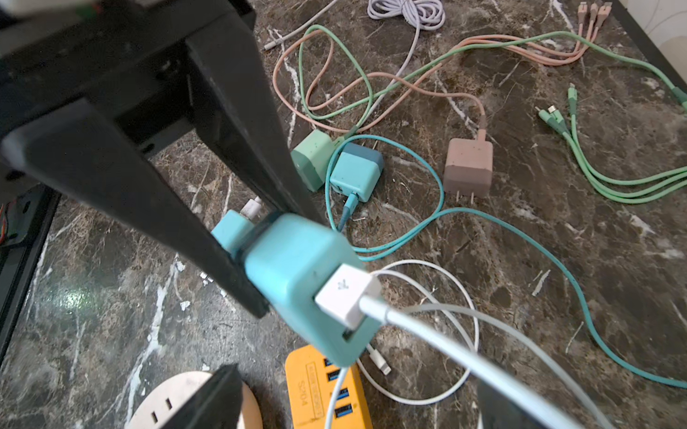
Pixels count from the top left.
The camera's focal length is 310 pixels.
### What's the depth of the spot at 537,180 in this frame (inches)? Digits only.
11.3

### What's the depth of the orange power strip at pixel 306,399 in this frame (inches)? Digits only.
9.1

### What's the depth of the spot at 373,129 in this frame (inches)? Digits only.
13.8

